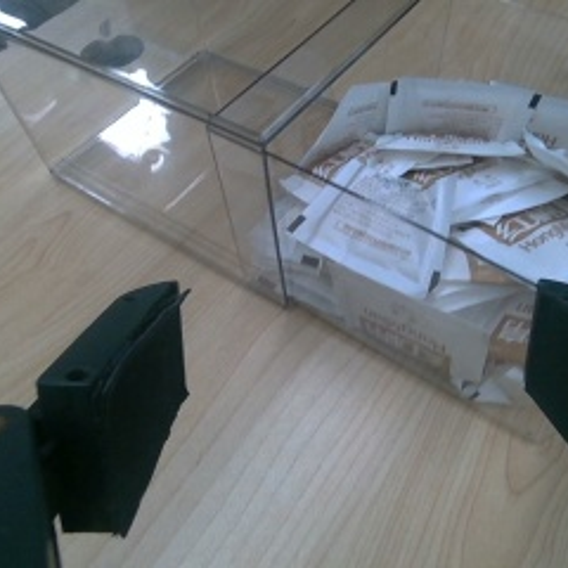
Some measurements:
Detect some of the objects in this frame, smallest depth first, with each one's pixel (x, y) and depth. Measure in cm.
white sugar packet: [448, 297], 19.4 cm
white sugar packet: [505, 384], 20.6 cm
white sugar packet: [439, 344], 20.6 cm
white sugar packet: [384, 230], 20.9 cm
white sugar packet: [486, 176], 22.7 cm
white sugar packet: [453, 145], 23.9 cm
white sugar packet: [301, 188], 24.4 cm
white sugar packet: [469, 110], 25.1 cm
white sugar packet: [363, 110], 25.2 cm

